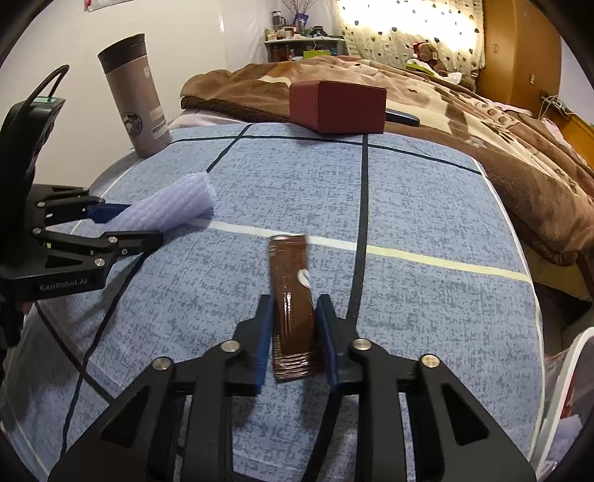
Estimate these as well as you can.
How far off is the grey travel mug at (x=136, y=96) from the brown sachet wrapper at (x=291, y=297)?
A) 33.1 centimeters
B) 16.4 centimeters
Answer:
A
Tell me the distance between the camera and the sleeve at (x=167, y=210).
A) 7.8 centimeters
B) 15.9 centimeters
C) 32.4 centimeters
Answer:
B
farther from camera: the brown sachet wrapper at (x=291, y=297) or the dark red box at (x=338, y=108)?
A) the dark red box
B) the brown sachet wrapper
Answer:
A
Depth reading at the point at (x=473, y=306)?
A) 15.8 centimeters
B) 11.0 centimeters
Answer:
B
